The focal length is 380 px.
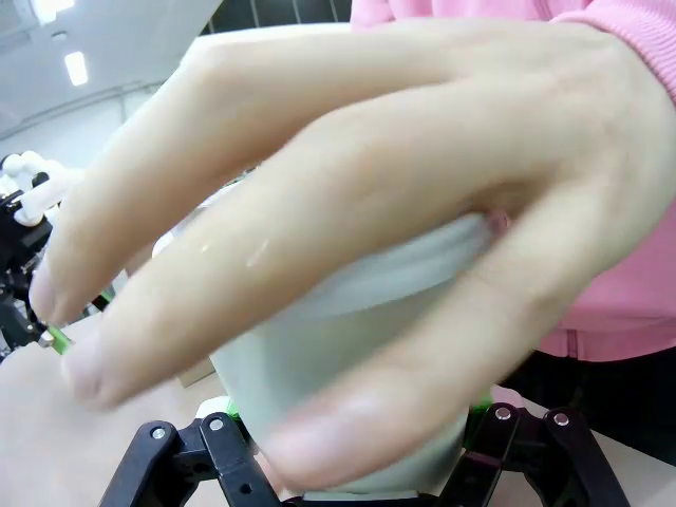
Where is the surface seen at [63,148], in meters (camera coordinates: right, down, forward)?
(-4.136, -1.713, 4.569)

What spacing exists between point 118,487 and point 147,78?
6.148m

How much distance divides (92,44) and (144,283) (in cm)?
424.4

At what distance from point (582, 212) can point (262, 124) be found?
61mm

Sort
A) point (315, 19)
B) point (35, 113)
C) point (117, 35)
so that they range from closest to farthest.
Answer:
point (117, 35) < point (35, 113) < point (315, 19)

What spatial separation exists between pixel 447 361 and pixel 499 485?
8.61 inches

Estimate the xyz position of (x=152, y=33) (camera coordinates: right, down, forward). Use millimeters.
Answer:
(-1938, -2383, 3176)

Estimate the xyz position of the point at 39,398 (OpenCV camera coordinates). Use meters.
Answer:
(-0.433, 0.197, 0.411)

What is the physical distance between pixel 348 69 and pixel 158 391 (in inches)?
17.17

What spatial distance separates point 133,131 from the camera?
61 millimetres

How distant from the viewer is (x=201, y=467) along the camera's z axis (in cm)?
10.0

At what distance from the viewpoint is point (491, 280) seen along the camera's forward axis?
0.062m

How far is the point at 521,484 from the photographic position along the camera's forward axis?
204mm

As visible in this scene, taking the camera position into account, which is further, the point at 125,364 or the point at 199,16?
the point at 199,16

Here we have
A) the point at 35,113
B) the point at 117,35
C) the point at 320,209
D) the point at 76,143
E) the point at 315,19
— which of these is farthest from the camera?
the point at 315,19

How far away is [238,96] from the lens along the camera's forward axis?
61 mm

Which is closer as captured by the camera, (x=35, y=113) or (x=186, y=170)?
(x=186, y=170)

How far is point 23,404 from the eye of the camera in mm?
399

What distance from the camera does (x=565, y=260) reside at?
2.38 inches

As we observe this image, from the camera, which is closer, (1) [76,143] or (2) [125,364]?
(2) [125,364]

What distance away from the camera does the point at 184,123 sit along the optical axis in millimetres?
60

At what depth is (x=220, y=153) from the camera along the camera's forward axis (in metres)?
0.064

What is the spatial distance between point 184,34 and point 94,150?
2.515 metres
